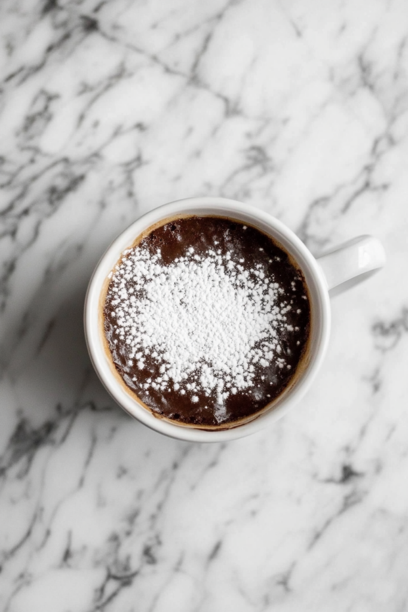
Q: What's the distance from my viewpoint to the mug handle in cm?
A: 32.2
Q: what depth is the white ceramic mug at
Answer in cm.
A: 32.0
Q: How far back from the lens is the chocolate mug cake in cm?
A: 32.2
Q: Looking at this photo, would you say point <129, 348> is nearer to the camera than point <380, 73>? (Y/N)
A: Y
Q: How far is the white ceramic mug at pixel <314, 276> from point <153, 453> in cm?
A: 10.2
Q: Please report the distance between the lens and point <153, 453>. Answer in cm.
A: 36.1
